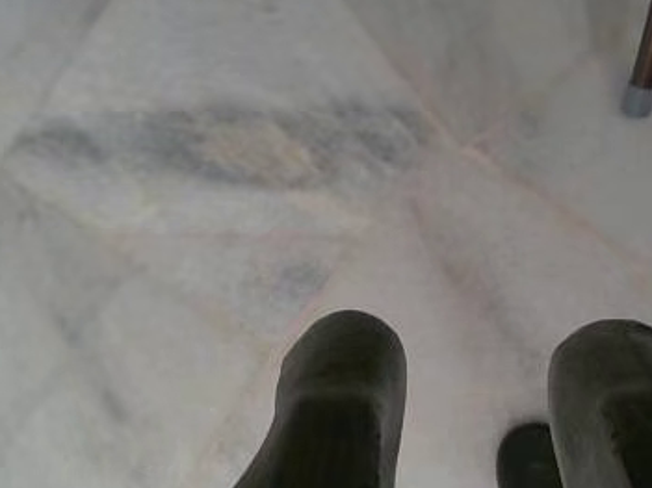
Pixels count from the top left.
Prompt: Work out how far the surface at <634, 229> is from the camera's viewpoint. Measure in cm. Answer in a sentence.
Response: I'd say 59.8 cm.

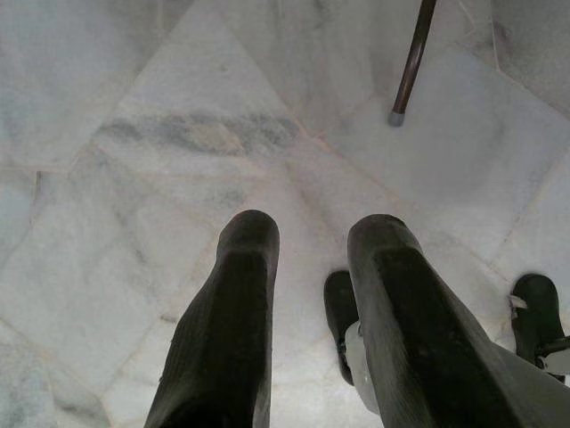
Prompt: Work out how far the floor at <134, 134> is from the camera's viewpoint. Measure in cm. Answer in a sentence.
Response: I'd say 66.7 cm.

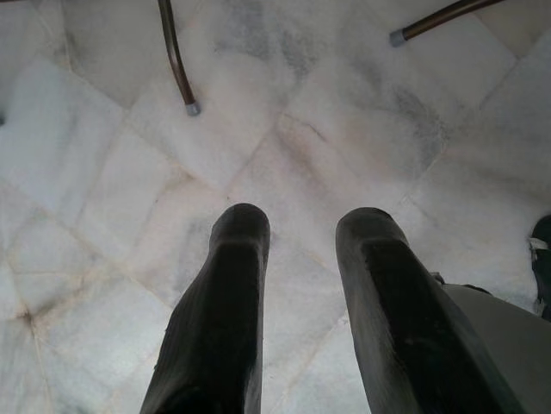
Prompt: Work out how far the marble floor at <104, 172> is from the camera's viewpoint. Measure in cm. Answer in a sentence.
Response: I'd say 70.0 cm.

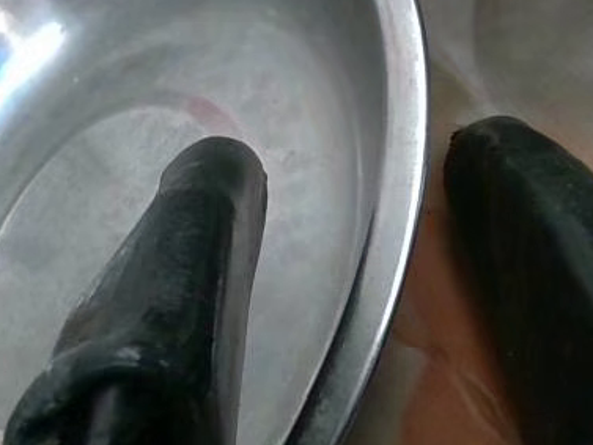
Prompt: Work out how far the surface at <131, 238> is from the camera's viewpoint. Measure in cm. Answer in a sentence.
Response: I'd say 6.9 cm.

